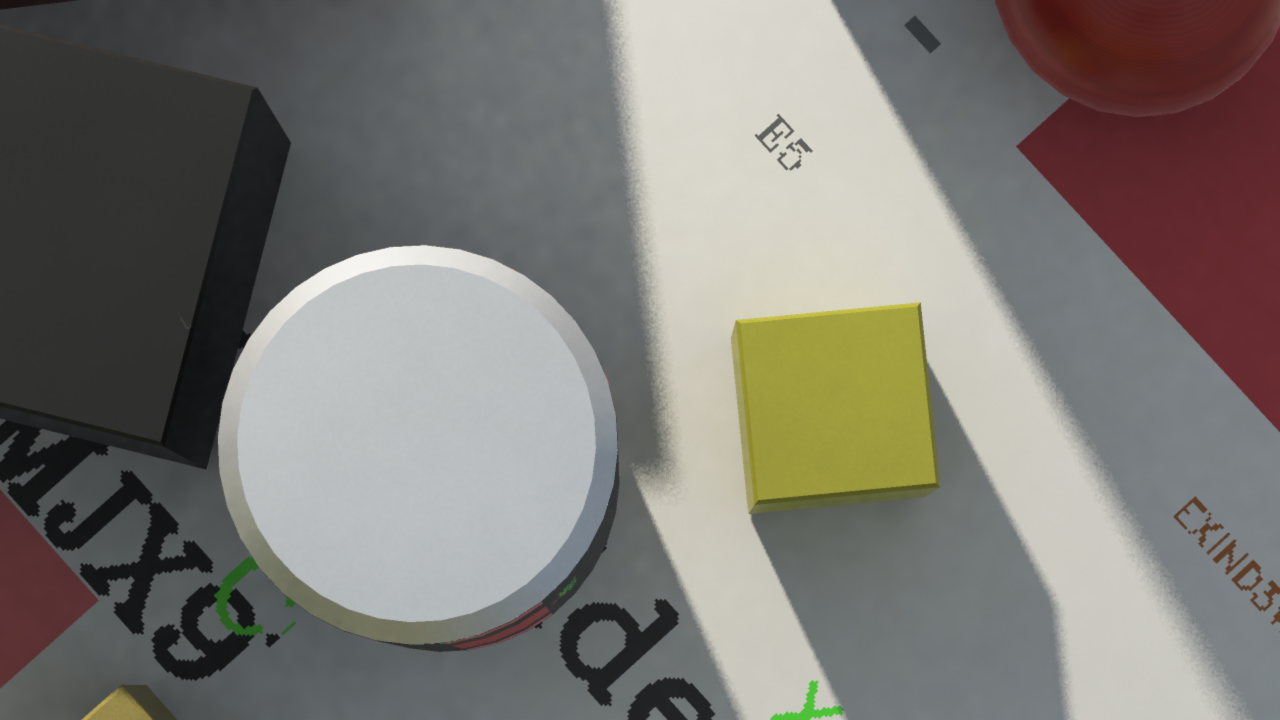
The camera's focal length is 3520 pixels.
- the cube located at <834, 408> depth (from camera) (cm): 72.0
- 3D dist the can located at <421, 449> to the cube located at <834, 408> (cm): 10.8
- the can located at <421, 449> distance from viewpoint (cm): 64.7
- measured depth of the surface at <1033, 288> (cm): 76.1
- estimated depth of the surface at <972, 353> (cm): 76.0
- real distance the surface at <43, 129> to the surface at <95, 583> (cm): 11.2
- Euclidean the surface at <2, 233>–the surface at <409, 653> (cm): 13.2
